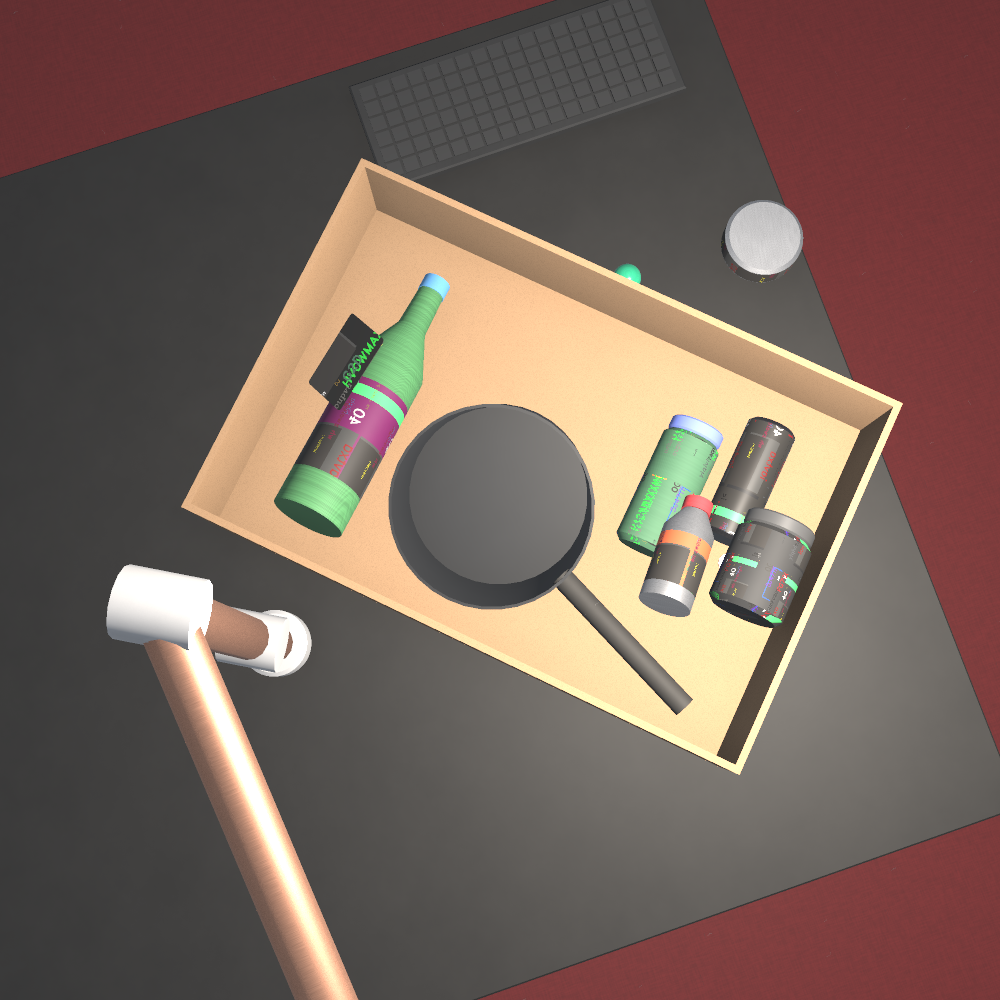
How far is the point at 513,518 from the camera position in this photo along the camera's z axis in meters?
1.307

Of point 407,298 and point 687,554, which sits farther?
point 407,298

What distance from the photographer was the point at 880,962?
2037mm

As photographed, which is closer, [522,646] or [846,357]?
[522,646]

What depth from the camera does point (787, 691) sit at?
130.9 cm

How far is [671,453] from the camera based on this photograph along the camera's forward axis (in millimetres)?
1283

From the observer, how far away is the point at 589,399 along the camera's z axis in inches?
53.26

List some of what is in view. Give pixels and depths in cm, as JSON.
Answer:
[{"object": "bottle", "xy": [679, 559], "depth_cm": 121.2}]

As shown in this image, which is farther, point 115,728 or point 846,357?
point 846,357

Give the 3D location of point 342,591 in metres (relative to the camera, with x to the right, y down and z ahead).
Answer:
(-0.169, 0.098, 1.327)

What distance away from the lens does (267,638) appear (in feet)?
3.773

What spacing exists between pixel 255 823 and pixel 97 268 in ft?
2.517

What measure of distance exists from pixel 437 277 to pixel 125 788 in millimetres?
632

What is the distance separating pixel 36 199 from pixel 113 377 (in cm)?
22.7

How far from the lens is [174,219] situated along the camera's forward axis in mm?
1389

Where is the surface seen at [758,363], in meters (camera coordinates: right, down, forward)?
(0.269, -0.142, 1.291)

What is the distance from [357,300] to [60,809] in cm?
62.7

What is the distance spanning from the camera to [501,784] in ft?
4.255
